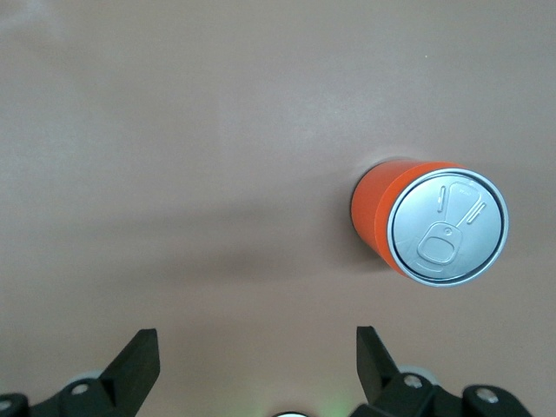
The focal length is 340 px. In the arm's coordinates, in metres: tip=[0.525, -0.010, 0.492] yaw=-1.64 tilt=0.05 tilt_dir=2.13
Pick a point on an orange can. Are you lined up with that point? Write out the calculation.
Orange can: pixel (444, 227)
Going straight down, the gripper lands at: (281, 203)
Error right in the picture ~ 0.225 m
Error up in the picture ~ -0.009 m
Picture right, in the arm's axes = (cos(yaw), sin(yaw)) = (cos(-1.64), sin(-1.64)) = (-0.069, -0.998)
Picture up, in the arm's axes = (-sin(yaw), cos(yaw)) = (0.998, -0.069)
Move = error right * picture right + error up * picture up = 0.225 * (-0.069, -0.998) + (-0.009) * (0.998, -0.069) = (-0.025, -0.224) m
New position = tip + move = (0.525, -0.010) + (-0.025, -0.224) = (0.500, -0.234) m
Distance to move = sqrt((-0.025)**2 + (-0.224)**2) = 0.225 m
Lined up (within 0.02 m)? 0.225 >= 0.02, so no
